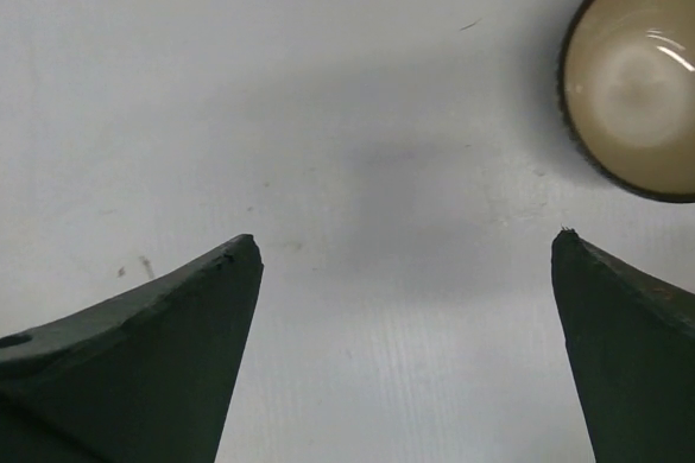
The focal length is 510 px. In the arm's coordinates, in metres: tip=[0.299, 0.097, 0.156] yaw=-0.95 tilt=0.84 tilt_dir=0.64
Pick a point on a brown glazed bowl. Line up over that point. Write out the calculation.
Brown glazed bowl: pixel (686, 73)
Spot straight below the gripper: (407, 197)
Offset right in the image ≈ 0.148 m
Offset up in the image ≈ 0.066 m
Image right, in the arm's axes = (cos(yaw), sin(yaw)) = (cos(-0.95), sin(-0.95)) = (0.582, -0.813)
Image up, in the arm's axes = (-sin(yaw), cos(yaw)) = (0.813, 0.582)
Move = offset right · image right + offset up · image up = 0.148 · (0.582, -0.813) + 0.066 · (0.813, 0.582) = (0.140, -0.082) m
Goal = tip + move = (0.299, 0.097) + (0.140, -0.082) = (0.439, 0.015) m
Length of the move = √(0.140² + (-0.082)²) = 0.162 m
Lined up before the move (within 0.02 m)? 0.162 ≥ 0.02, so no
